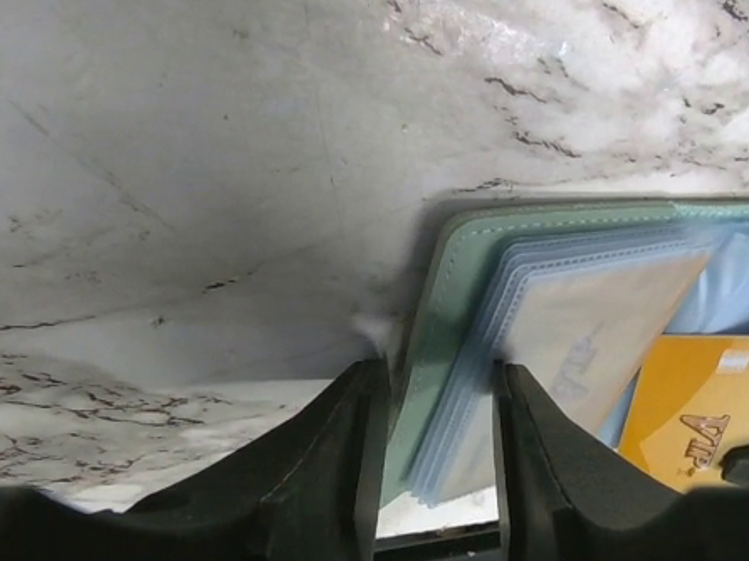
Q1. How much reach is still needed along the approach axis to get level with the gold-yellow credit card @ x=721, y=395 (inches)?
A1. It's 0.9 inches.

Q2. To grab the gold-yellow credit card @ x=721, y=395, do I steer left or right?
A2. Right, no doubt.

